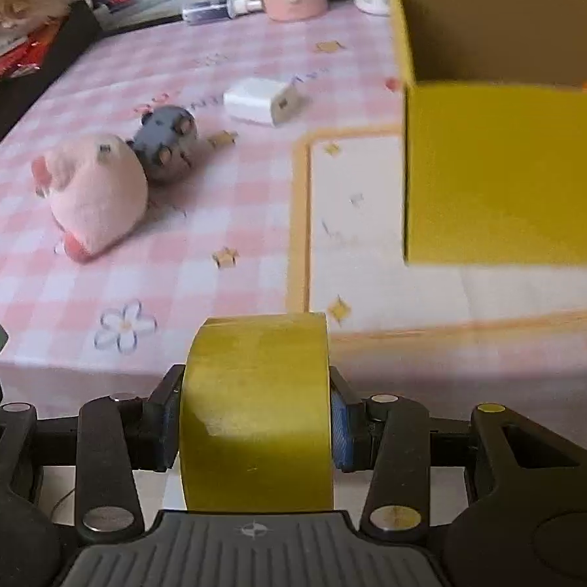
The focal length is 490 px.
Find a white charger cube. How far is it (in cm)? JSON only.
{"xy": [255, 99], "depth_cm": 40.9}
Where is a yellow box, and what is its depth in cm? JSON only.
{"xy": [575, 125], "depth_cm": 18.7}
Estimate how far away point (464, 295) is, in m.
0.260
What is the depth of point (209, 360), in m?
0.122
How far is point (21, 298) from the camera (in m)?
0.333
